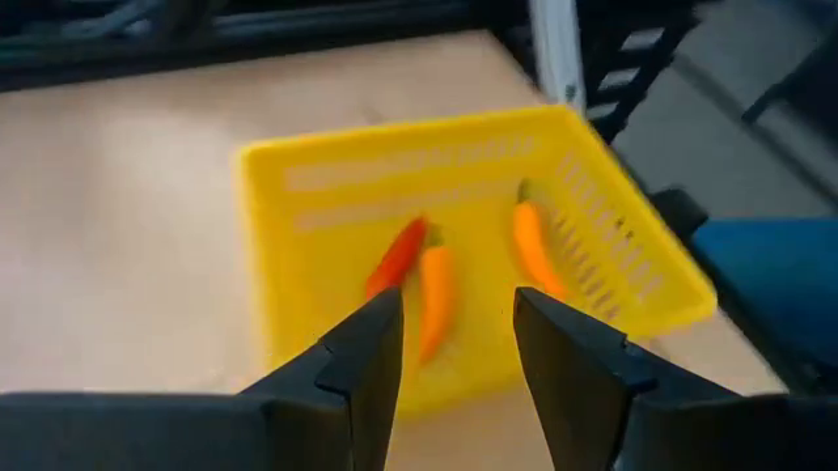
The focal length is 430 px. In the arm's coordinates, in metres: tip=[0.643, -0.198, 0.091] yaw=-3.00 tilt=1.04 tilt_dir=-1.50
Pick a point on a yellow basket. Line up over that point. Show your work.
Yellow basket: at (327, 183)
Where the gripper would land: (428, 406)
Error right in the picture ≈ -0.047 m
Error up in the picture ≈ 0.081 m
Picture right, in the arm's axes = (cos(yaw), sin(yaw)) = (cos(-3.00), sin(-3.00)) = (-0.990, -0.141)
Picture up, in the arm's axes = (-sin(yaw), cos(yaw)) = (0.141, -0.990)
Move = error right * picture right + error up * picture up = -0.047 * (-0.990, -0.141) + 0.081 * (0.141, -0.990) = (0.058, -0.074) m
Target = tip + move = (0.643, -0.198) + (0.058, -0.074) = (0.701, -0.272) m
Distance to move = sqrt(0.058^2 + (-0.074)^2) = 0.094 m
Lined up before moving (within 0.02 m)? 0.094 >= 0.02, so no
